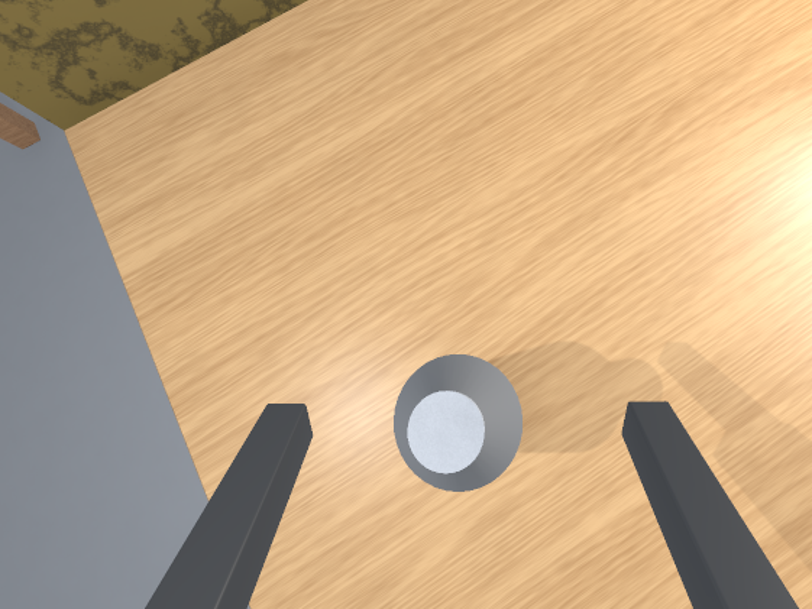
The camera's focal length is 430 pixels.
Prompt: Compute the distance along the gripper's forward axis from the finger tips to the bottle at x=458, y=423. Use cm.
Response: 4.8 centimeters

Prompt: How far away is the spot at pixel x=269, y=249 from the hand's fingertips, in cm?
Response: 37.6 centimeters

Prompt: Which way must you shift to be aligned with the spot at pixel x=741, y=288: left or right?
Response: Right

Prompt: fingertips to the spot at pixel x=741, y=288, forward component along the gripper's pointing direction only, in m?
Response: 0.259 meters

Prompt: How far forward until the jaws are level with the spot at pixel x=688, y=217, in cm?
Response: 30.7 centimeters

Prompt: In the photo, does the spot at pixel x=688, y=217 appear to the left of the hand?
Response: Nope

